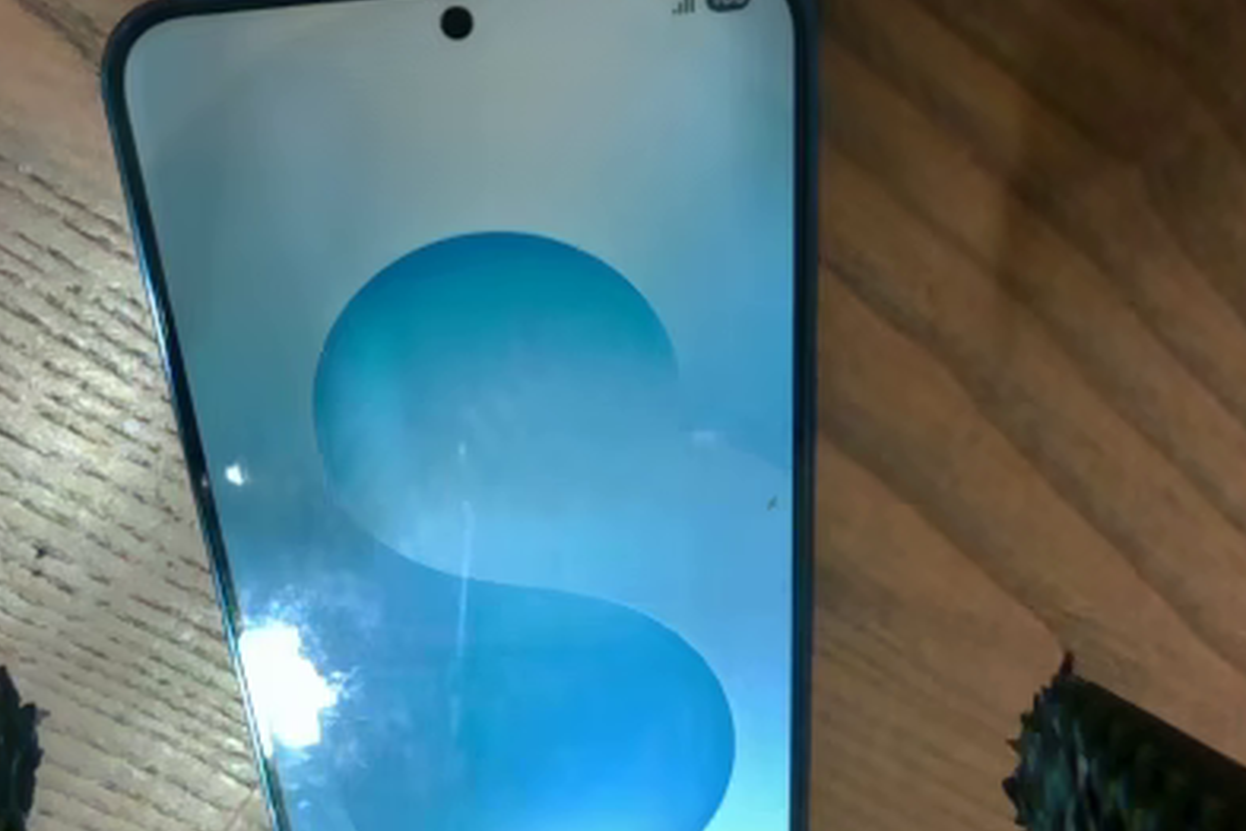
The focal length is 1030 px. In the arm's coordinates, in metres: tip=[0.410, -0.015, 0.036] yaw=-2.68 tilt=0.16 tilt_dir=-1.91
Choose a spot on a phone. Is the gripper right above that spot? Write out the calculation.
Phone: pixel (480, 398)
Where the gripper would land: (491, 531)
Error right in the picture ≈ -0.002 m
Error up in the picture ≈ 0.019 m
Picture right, in the arm's axes = (cos(yaw), sin(yaw)) = (cos(-2.68), sin(-2.68)) = (-0.895, -0.445)
Picture up, in the arm's axes = (-sin(yaw), cos(yaw)) = (0.445, -0.895)
Move = error right × picture right + error up × picture up = -0.002 × (-0.895, -0.445) + 0.019 × (0.445, -0.895) = (0.010, -0.016) m
Goal = tip + move = (0.410, -0.015) + (0.010, -0.016) = (0.420, -0.031) m
Length of the move = √(0.010² + (-0.016)²) = 0.019 m
Lined up (within 0.02 m)? 0.019 < 0.02, so yes
